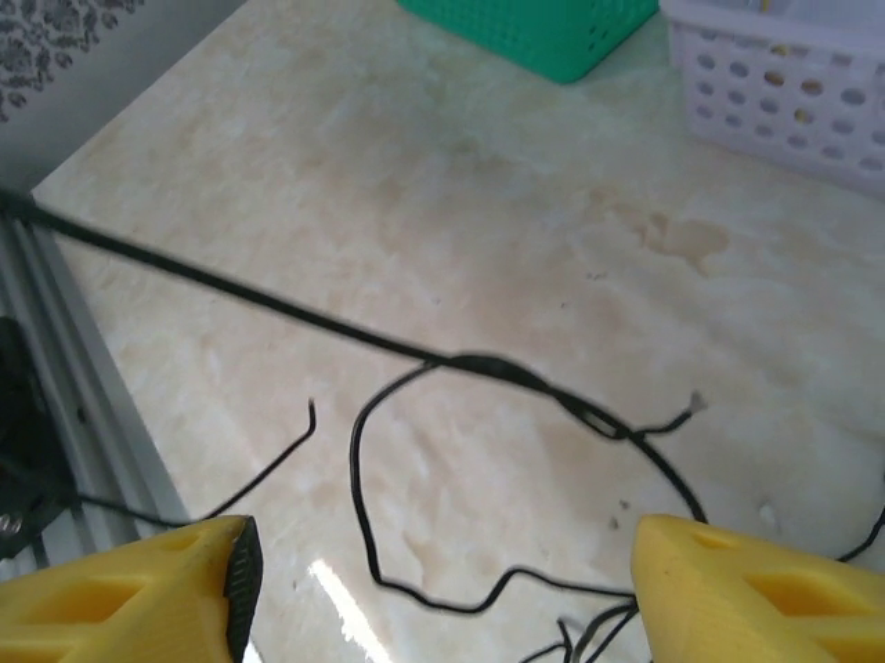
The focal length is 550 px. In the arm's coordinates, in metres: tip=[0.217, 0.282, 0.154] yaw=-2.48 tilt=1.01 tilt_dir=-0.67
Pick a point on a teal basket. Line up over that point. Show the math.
Teal basket: pixel (557, 37)
Spot straight below the gripper: (574, 599)
Error right in the image ≈ 0.033 m (measured parallel to the ground, though from here the point appears left of the landing spot)
Error up in the image ≈ 0.271 m
Image right, in the arm's axes = (cos(yaw), sin(yaw)) = (cos(-2.48), sin(-2.48)) = (-0.789, -0.614)
Image up, in the arm's axes = (-sin(yaw), cos(yaw)) = (0.614, -0.789)
Move = error right · image right + error up · image up = 0.033 · (-0.789, -0.614) + 0.271 · (0.614, -0.789) = (0.140, -0.234) m
Goal = tip + move = (0.217, 0.282) + (0.140, -0.234) = (0.357, 0.048) m
Distance to move = √(0.140² + (-0.234)²) = 0.273 m
Lined up to begin with (within 0.02 m)? 0.273 ≥ 0.02, so no
